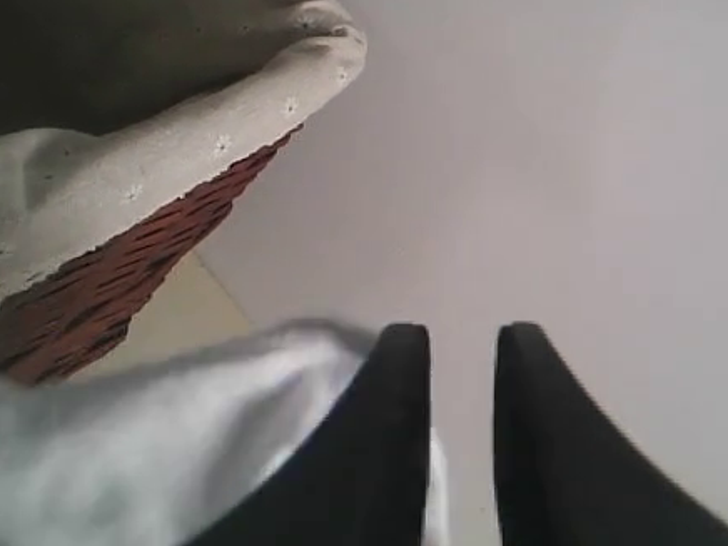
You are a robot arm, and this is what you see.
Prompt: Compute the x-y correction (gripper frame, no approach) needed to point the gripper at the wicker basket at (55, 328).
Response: Move 21.5 cm to the left and 16.9 cm down.

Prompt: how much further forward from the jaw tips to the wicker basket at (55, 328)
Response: 28.7 cm.

